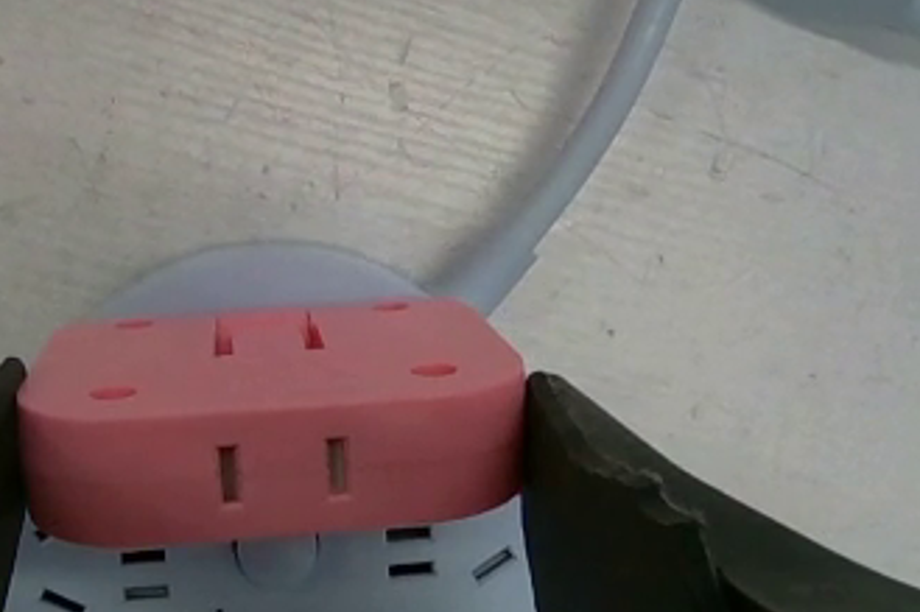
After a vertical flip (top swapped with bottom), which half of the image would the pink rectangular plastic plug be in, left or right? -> Left.
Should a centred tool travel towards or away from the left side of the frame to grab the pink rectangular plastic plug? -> Towards.
